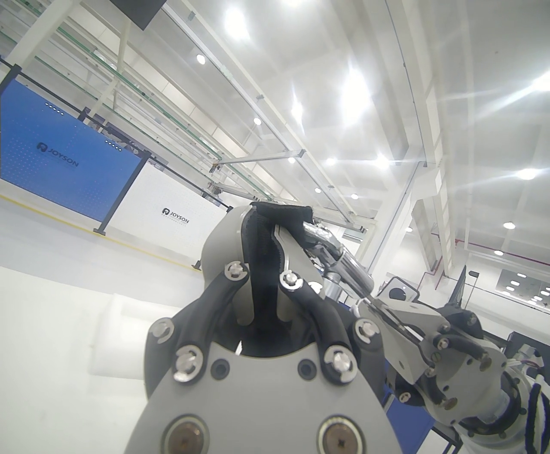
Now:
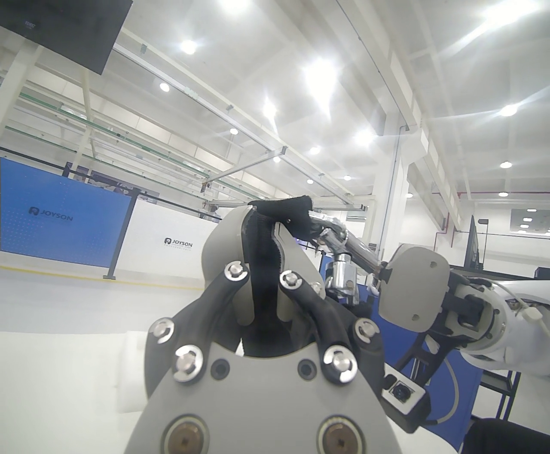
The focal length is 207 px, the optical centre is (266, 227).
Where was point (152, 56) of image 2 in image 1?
[198, 25]
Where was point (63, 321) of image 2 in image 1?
[44, 264]
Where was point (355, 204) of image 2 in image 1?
[356, 224]
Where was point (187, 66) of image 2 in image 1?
[229, 44]
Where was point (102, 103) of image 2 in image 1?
[136, 59]
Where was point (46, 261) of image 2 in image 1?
[41, 199]
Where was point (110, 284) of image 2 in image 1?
[99, 238]
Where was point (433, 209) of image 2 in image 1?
[428, 248]
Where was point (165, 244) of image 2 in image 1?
[162, 214]
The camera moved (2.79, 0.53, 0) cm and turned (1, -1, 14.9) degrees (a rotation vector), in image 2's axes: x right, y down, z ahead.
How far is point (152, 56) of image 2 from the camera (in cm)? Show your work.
Same point in image 1: (198, 25)
Lens distortion: too large to triangulate
Estimated depth ~ 339.9 cm
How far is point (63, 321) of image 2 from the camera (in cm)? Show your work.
Same point in image 1: (44, 264)
Lens distortion: too large to triangulate
Estimated depth ~ 143.9 cm
